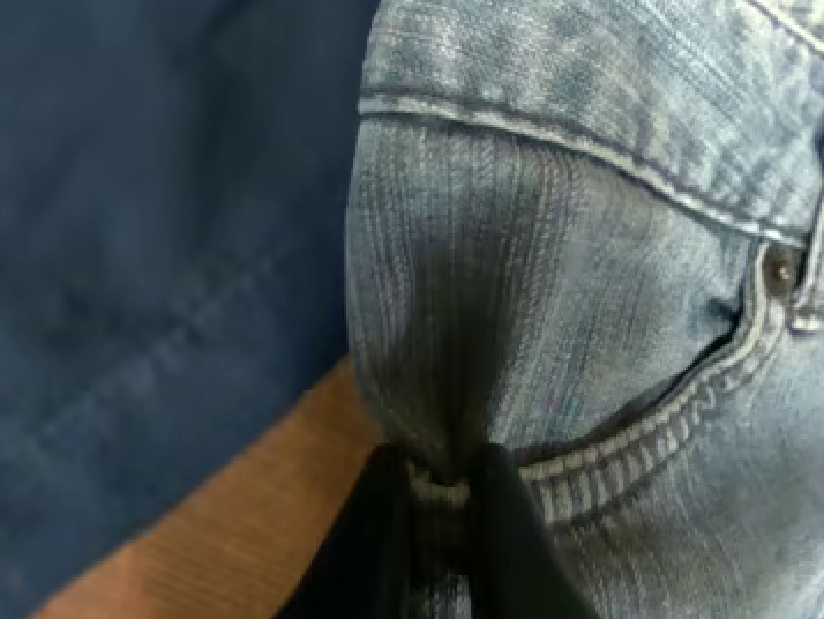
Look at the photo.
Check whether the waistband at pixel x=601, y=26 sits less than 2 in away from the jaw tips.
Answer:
nope
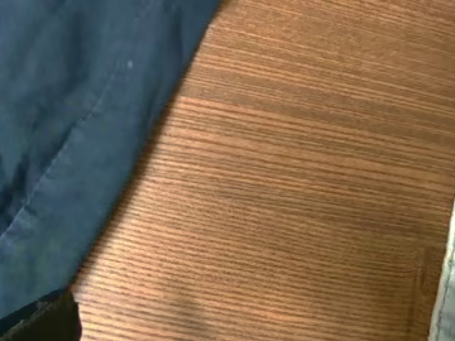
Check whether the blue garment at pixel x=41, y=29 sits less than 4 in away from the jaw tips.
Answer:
nope
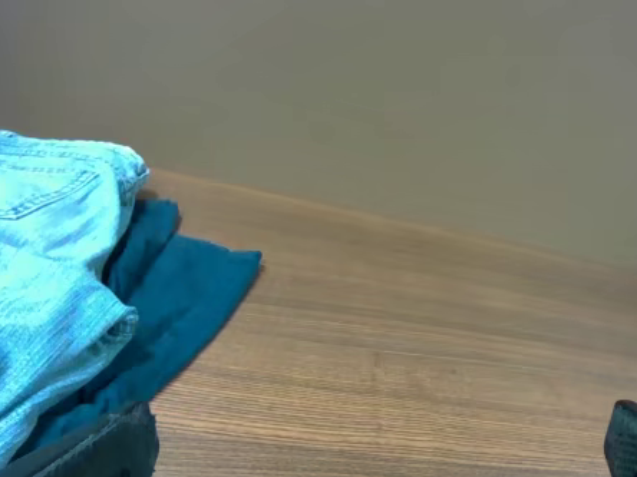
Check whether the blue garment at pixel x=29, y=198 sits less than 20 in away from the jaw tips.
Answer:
yep
